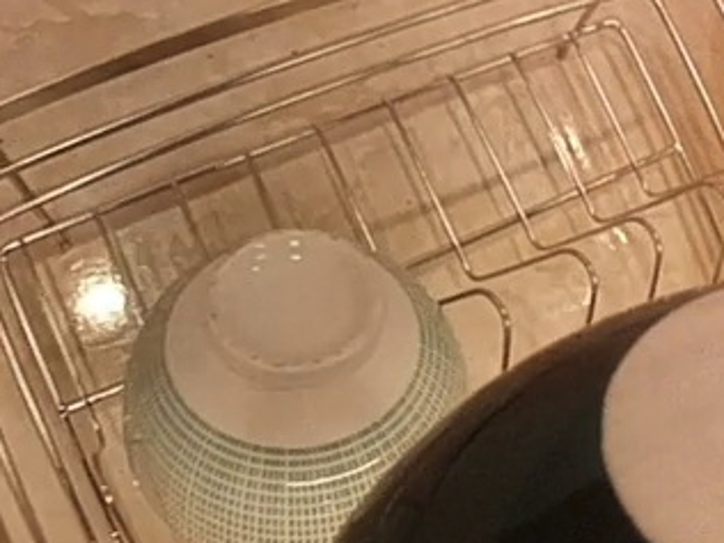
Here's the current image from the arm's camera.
The distance from the camera to the surface at (257,214) is 320 millimeters.
Measured from the camera, the surface at (92,374) is 299 millimeters away.
The surface at (205,76) lies at roughly 322 millimeters from the camera.
The real-world distance between the surface at (92,374) and the surface at (257,214) is approximately 91 millimeters.
The straight-line distance between the surface at (312,356) and the surface at (19,195) is 165 millimeters.
The scene depth at the surface at (287,413) is 203 millimeters.
Along the depth axis, the surface at (576,216) lies beyond the surface at (312,356) by 149 millimeters.
